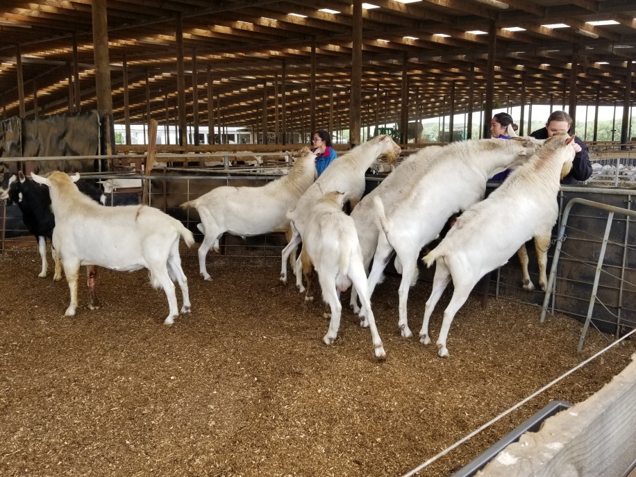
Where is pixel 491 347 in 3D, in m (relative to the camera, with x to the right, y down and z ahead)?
(1.60, 1.01, 4.97)

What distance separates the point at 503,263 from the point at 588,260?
3.16 feet

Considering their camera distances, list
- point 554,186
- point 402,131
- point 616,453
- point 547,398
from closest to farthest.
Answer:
point 616,453 → point 547,398 → point 554,186 → point 402,131

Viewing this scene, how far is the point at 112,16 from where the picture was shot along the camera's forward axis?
1702 cm

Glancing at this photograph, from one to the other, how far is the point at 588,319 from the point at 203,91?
38368mm

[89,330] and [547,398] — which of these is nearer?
[547,398]

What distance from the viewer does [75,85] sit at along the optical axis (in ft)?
67.6

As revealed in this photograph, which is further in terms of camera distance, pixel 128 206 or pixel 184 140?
pixel 184 140

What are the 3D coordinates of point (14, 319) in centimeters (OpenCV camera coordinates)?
(-319, 85, 580)

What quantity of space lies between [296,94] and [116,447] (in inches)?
1557

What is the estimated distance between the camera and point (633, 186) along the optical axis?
10.2 m

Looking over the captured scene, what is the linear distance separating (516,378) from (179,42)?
15337mm

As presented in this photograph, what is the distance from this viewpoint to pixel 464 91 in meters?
39.7

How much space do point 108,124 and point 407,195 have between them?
7197mm

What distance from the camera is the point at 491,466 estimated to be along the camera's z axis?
46.1 inches

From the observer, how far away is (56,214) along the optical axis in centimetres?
612

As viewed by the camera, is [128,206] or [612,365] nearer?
[612,365]

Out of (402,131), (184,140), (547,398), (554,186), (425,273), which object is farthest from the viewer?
(402,131)

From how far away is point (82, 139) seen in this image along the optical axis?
10.8 meters

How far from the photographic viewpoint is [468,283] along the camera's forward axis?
15.7ft

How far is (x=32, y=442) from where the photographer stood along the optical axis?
11.4 feet

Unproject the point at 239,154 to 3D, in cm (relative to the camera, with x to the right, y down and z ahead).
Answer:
(-154, -165, 1068)

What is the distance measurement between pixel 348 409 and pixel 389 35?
57.2 ft
